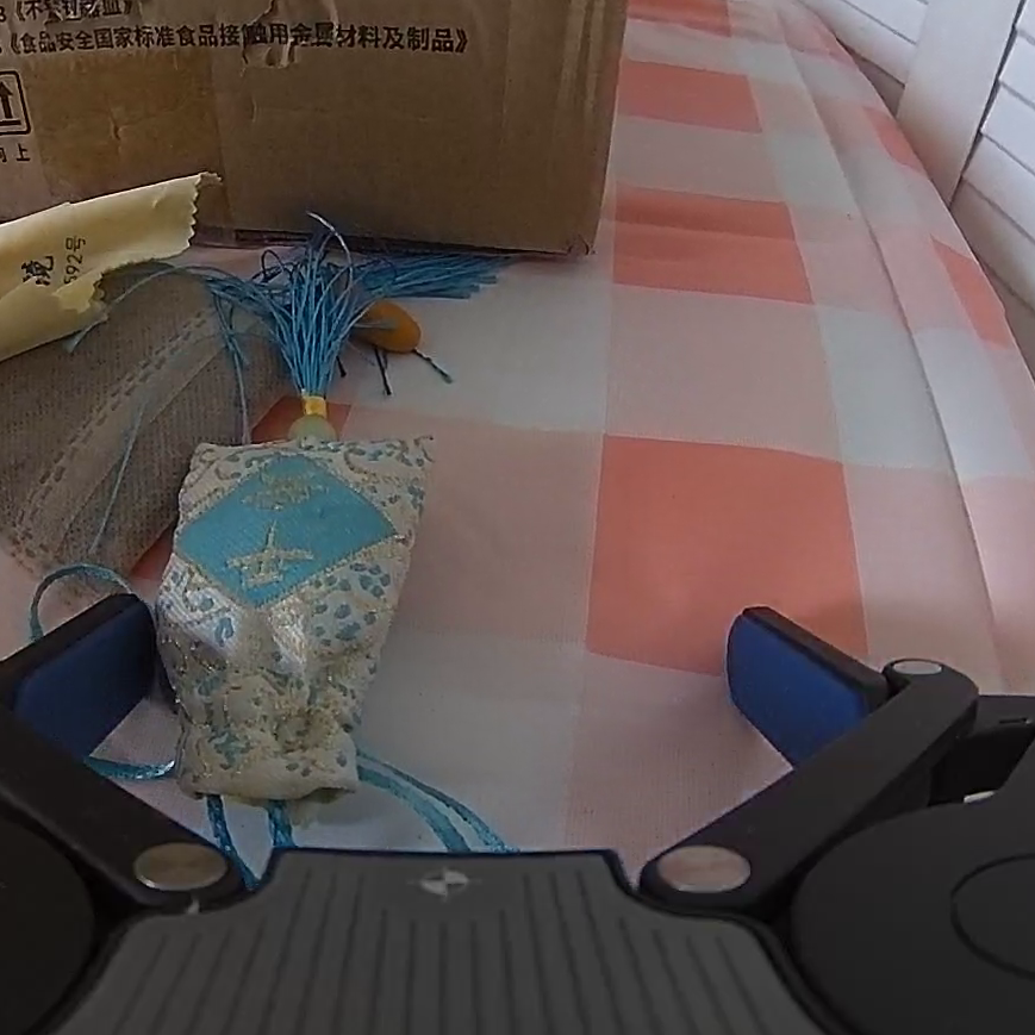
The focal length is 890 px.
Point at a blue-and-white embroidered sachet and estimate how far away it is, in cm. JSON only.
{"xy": [291, 578], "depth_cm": 13.1}
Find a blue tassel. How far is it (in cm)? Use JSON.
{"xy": [344, 292], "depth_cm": 20.1}
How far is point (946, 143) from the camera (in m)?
0.34
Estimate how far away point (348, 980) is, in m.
0.04
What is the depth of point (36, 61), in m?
0.20
